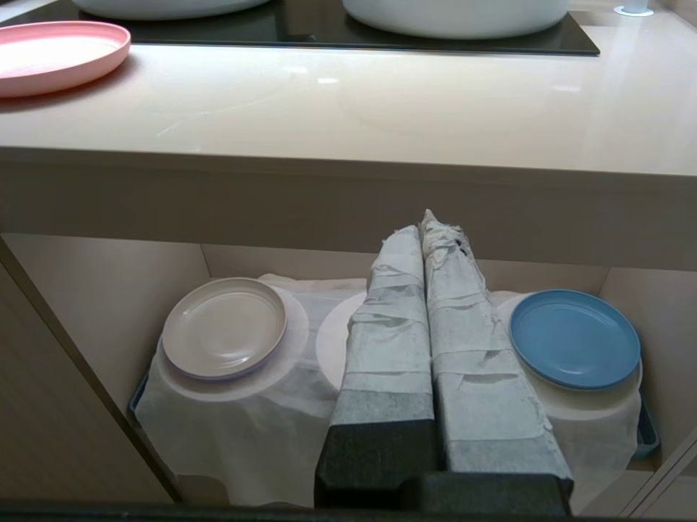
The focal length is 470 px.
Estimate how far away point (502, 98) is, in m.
0.445
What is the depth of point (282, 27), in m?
0.614
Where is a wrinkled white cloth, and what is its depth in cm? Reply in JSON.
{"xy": [244, 420], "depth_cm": 67.3}
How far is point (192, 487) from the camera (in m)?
0.782
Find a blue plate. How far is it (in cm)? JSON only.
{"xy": [574, 338], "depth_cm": 74.2}
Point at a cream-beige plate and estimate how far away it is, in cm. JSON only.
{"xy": [223, 338], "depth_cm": 74.2}
